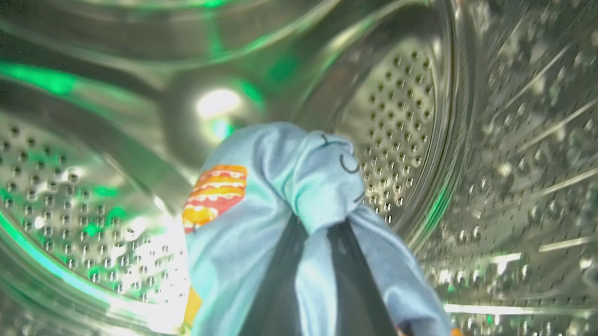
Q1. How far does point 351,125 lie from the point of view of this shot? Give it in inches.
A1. 13.2 inches

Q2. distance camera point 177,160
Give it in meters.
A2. 0.320 meters

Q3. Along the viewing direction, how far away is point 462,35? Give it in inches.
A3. 11.5 inches

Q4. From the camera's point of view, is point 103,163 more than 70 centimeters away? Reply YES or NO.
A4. NO

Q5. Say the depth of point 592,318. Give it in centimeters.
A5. 18.3 centimeters

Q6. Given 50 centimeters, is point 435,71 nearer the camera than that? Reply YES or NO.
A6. YES

